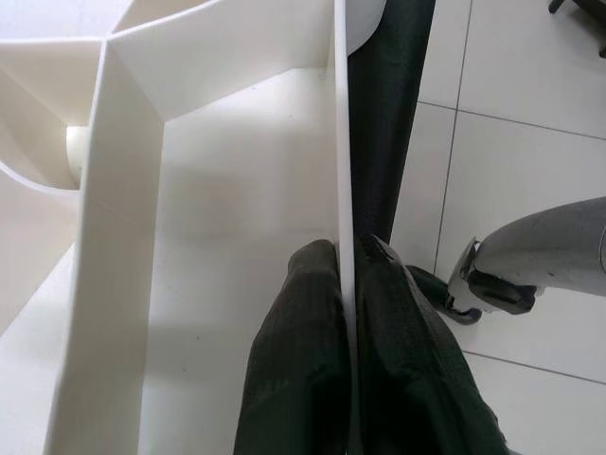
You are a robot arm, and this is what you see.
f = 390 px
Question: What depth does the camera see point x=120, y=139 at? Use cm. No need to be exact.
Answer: 13

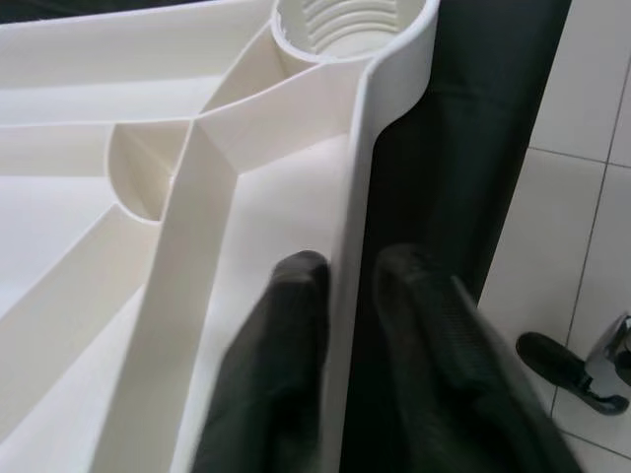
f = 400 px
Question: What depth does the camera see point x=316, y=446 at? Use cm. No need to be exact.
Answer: 7

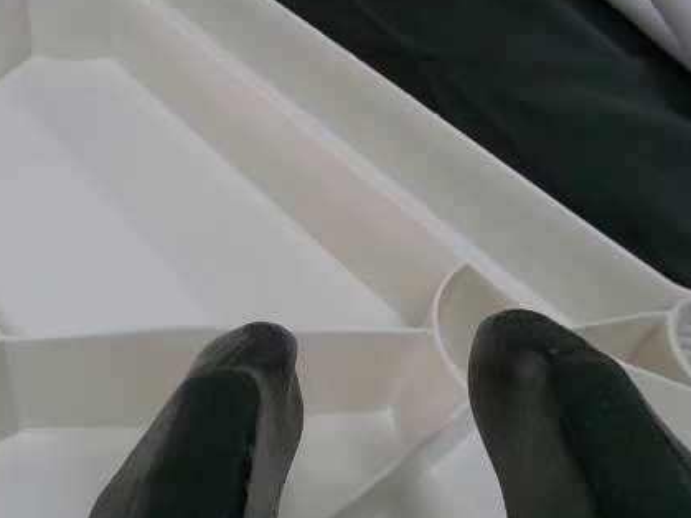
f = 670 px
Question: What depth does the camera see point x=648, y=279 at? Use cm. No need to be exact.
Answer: 20

